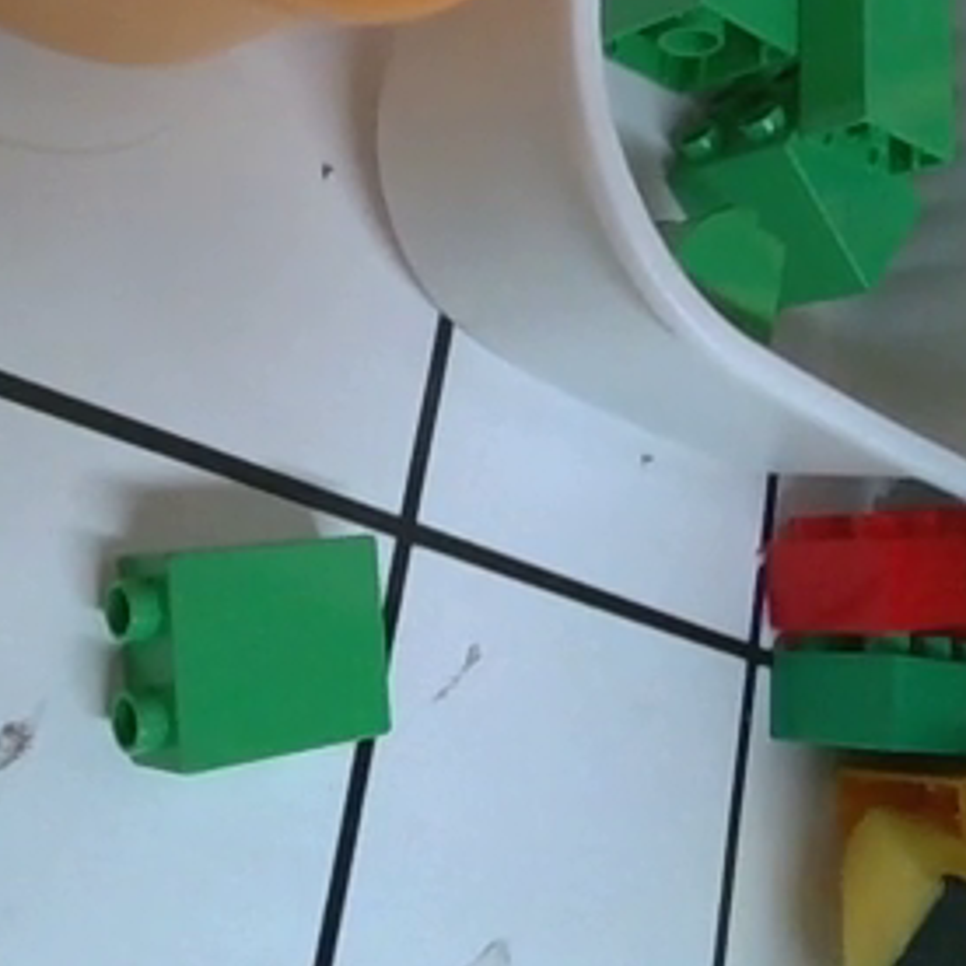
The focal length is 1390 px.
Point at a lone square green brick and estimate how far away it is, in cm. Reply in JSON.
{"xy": [250, 652], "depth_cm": 20.5}
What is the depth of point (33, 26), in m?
0.20
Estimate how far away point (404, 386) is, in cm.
24.9
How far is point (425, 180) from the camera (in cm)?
23.2
